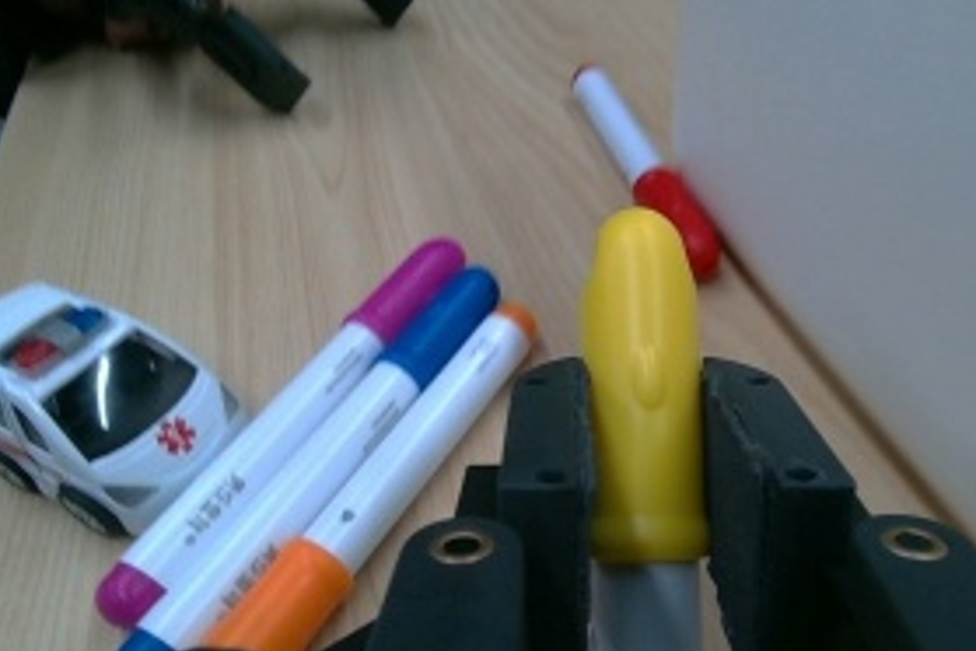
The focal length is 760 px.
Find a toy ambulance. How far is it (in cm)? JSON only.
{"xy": [96, 407], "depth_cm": 16.7}
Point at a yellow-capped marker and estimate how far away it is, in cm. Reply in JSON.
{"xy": [641, 327], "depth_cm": 9.9}
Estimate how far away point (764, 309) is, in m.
0.234
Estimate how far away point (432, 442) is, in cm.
18.3
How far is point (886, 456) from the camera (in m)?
0.195
